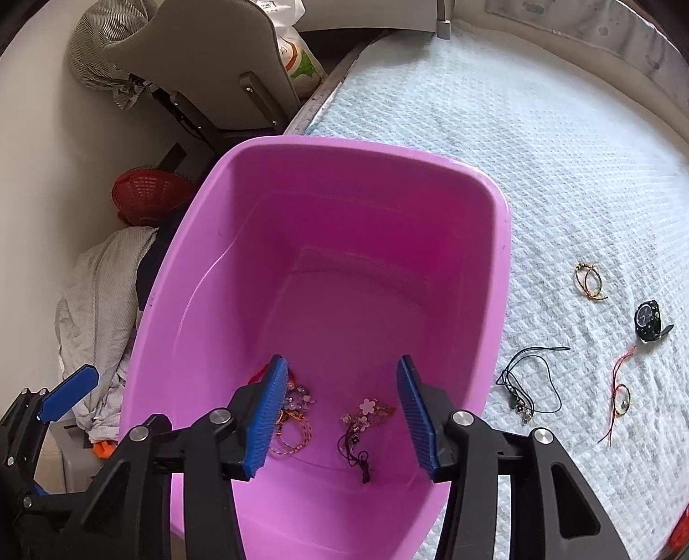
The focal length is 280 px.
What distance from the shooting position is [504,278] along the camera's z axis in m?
0.156

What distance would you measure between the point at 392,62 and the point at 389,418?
0.722 m

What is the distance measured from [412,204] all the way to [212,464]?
235 millimetres

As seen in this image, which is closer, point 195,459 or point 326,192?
point 195,459

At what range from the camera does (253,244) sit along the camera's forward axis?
0.982 feet

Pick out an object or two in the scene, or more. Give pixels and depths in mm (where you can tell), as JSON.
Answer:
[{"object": "pink tub", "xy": [500, 271], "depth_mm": 157}, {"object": "dark cord necklace", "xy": [529, 385]}, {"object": "bedspread", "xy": [545, 148], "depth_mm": 385}]

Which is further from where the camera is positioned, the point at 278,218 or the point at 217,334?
the point at 278,218

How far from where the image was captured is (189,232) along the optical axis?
21.2 cm

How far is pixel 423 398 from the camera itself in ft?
0.293

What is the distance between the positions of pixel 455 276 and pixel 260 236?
0.213 metres

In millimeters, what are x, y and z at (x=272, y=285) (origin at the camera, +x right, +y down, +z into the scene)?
(-94, 6, 359)

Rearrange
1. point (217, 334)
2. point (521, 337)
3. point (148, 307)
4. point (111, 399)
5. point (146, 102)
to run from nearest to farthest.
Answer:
point (148, 307)
point (217, 334)
point (521, 337)
point (111, 399)
point (146, 102)

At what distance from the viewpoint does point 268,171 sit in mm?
247

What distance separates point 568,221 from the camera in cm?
33.6

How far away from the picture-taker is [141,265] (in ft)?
1.832

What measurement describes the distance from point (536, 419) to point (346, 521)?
0.264 metres

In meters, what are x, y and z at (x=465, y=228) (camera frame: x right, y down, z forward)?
(0.102, -0.045, 0.219)

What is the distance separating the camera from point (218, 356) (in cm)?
28.3
